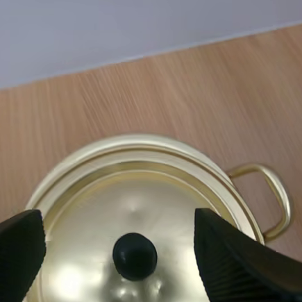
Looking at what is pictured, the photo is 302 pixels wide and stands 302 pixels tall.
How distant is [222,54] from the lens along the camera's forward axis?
336mm

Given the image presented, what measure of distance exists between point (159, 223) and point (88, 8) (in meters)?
0.207

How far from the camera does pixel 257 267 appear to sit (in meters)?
0.065

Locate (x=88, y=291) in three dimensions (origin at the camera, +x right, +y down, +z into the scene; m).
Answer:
(-0.039, 0.088, 0.167)

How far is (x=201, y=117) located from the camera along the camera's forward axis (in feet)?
0.985

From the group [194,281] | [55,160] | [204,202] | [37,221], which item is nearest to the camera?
[37,221]

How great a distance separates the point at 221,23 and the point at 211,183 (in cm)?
21.5

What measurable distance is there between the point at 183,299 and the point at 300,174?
18.5 cm

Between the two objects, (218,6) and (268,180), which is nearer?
(268,180)

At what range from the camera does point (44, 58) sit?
11.51 inches

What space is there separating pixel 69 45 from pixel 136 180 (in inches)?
6.89

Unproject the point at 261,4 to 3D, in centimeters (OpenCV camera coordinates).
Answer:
(12.7, -16.8, 30.8)

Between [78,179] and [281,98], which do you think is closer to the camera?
[78,179]

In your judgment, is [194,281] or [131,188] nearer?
[194,281]

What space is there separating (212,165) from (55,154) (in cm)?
16.7

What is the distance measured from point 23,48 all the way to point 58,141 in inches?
4.00

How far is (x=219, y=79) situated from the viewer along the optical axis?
0.321 meters

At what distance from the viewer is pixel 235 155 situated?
0.925ft

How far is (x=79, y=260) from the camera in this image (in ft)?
0.578

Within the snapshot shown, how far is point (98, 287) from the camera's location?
0.167 meters

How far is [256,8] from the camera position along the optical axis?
1.020 ft

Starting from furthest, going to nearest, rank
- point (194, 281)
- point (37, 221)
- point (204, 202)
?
point (204, 202) > point (194, 281) > point (37, 221)

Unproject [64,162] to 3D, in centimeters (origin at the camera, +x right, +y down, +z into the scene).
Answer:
(-6.6, 0.9, 20.8)
